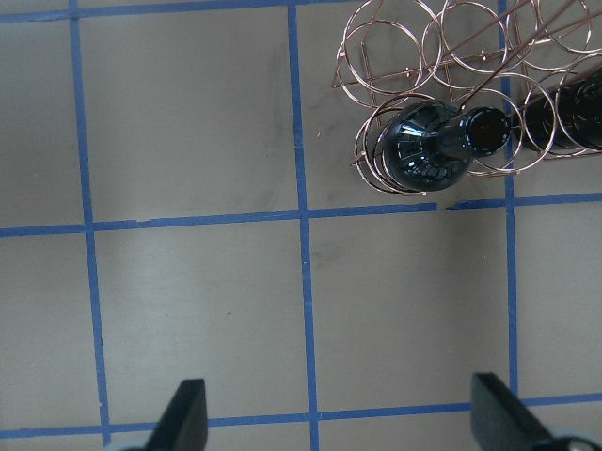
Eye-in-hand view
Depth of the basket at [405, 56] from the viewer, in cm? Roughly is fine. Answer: Around 49 cm.
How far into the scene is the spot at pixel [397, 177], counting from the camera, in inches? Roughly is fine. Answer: Around 13 in.
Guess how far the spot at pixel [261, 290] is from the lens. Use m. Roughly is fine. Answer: Around 0.50 m.
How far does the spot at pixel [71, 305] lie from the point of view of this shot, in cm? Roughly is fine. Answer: Around 50 cm.
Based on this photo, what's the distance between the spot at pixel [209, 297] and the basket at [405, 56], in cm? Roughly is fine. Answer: Around 35 cm.
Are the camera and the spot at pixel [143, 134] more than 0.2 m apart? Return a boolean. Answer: True
